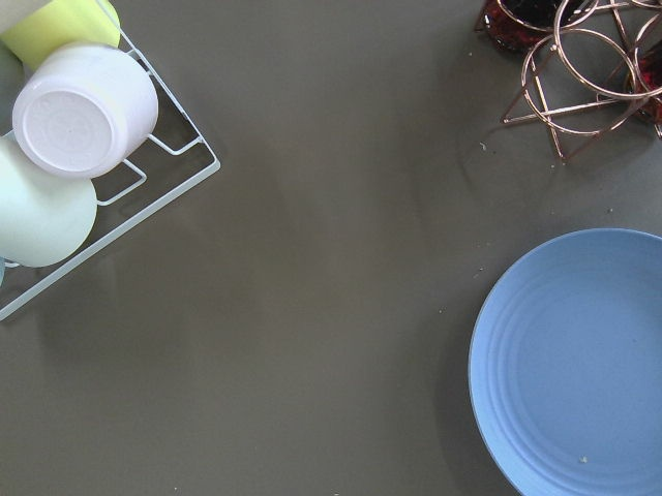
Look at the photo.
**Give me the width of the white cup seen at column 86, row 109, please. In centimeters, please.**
6.7

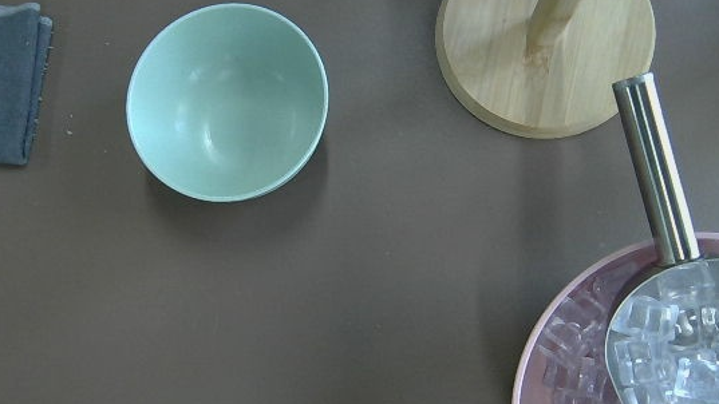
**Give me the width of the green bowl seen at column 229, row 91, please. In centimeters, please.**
13.4

